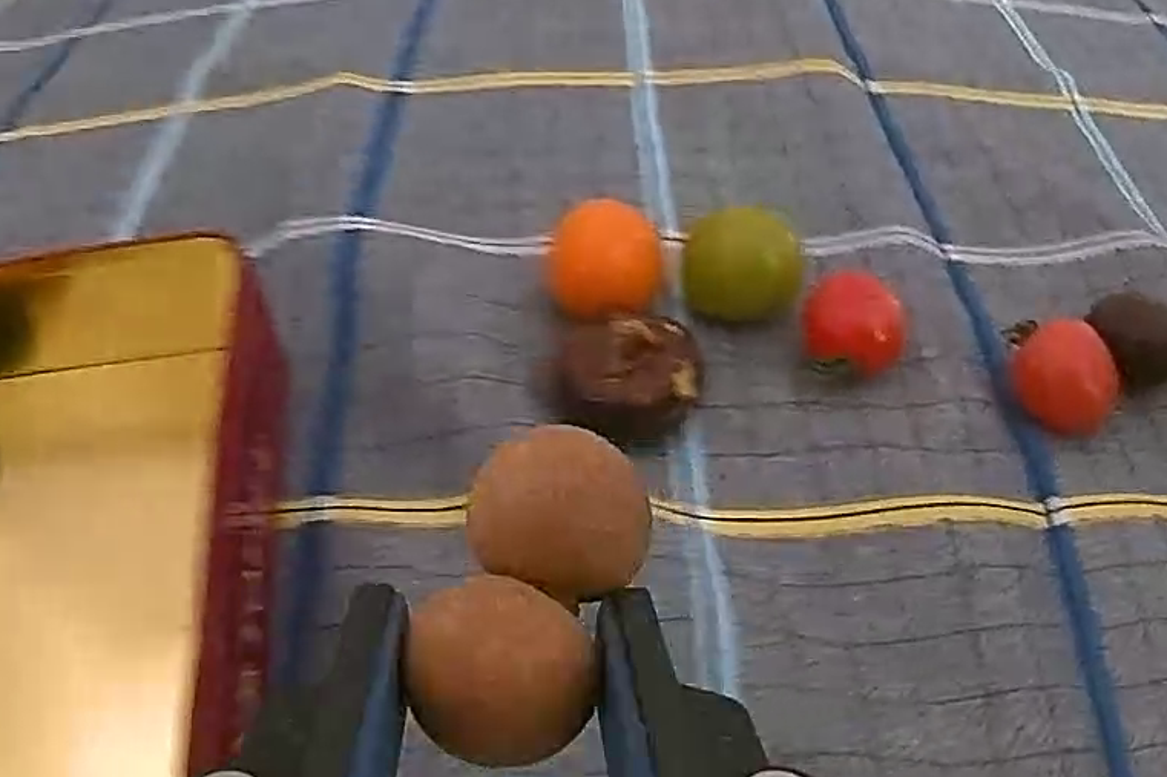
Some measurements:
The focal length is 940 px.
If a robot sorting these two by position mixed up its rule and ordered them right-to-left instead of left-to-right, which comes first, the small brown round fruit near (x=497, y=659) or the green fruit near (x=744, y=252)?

the green fruit

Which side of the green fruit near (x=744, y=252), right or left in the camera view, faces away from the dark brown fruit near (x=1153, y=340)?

left

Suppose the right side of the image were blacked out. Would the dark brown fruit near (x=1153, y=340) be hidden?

yes

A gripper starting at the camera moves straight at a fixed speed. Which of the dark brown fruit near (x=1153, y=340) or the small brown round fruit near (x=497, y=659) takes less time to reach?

the small brown round fruit

